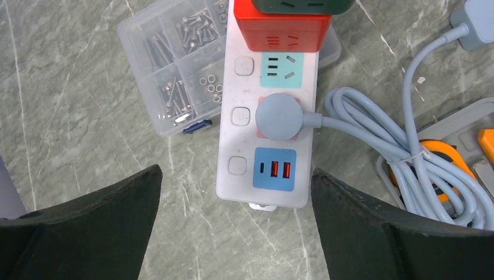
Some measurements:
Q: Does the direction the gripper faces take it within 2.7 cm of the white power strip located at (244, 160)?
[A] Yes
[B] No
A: B
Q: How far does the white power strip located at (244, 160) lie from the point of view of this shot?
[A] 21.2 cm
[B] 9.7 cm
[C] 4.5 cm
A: A
